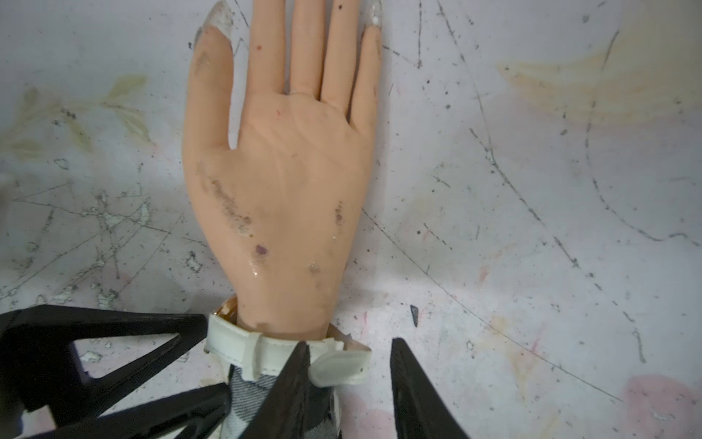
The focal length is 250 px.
1. The watch at (x=235, y=342): nearer than 2.9 cm to the end effector's fingertips? Return JSON.
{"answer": false}
